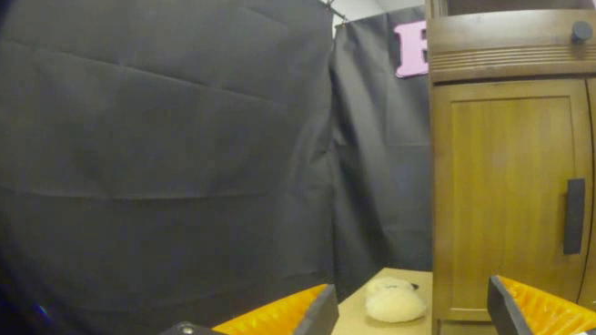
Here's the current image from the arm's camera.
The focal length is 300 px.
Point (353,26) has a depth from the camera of 1.4m.
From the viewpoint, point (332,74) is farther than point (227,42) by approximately 0.3m.
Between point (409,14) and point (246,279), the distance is 1.6m.
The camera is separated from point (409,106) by 1.2m.
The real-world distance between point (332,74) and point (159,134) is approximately 1.0m.
